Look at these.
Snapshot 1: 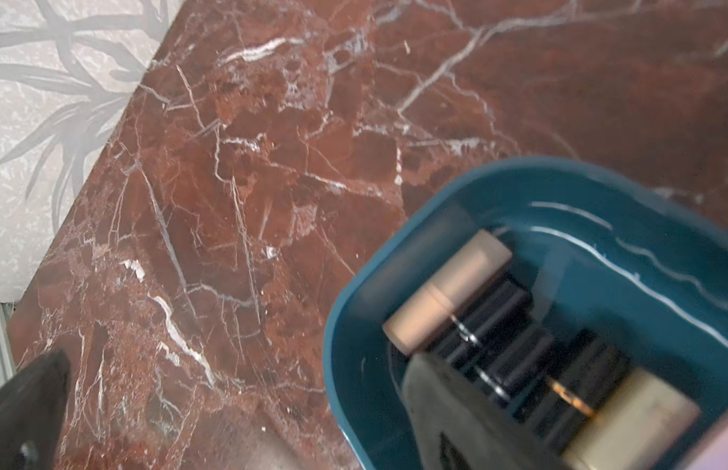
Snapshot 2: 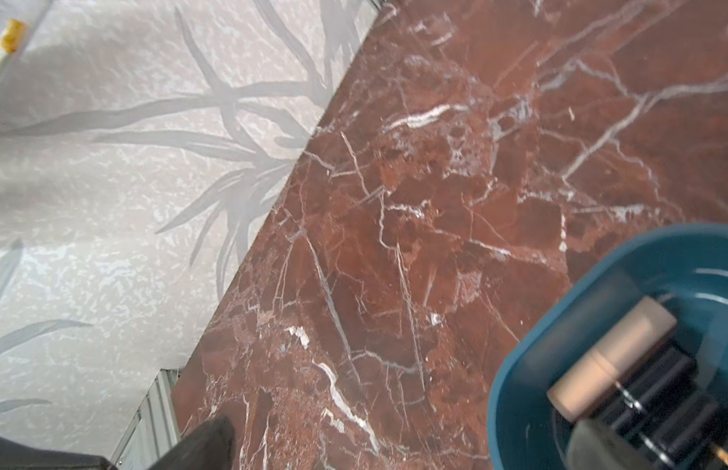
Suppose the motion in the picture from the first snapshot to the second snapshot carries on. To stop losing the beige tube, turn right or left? right
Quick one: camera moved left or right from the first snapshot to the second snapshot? left
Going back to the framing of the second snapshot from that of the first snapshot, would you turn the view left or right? left
